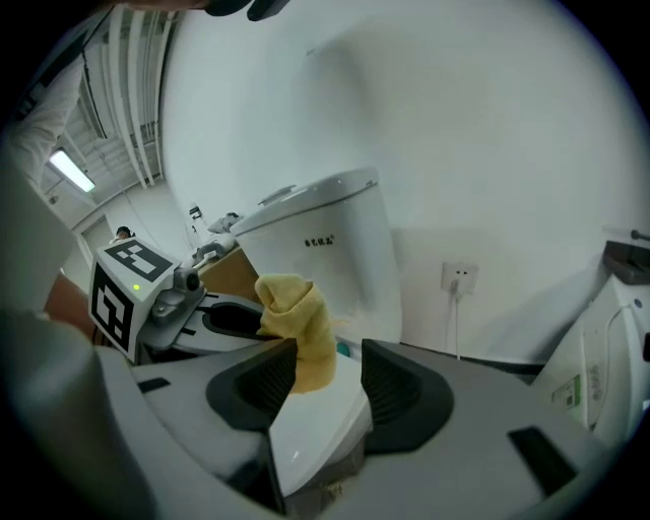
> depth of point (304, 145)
350 mm
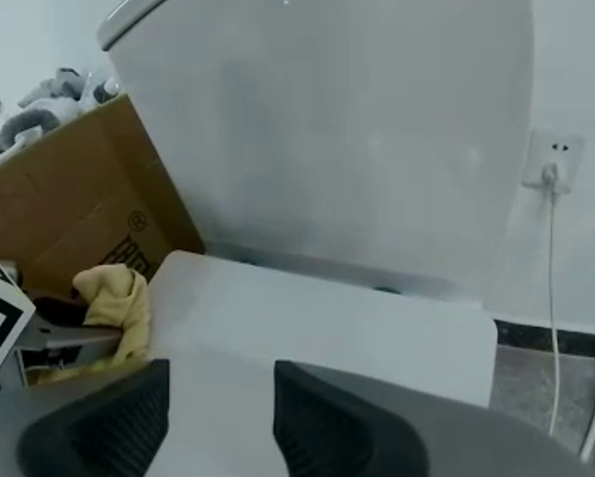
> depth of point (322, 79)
163 mm
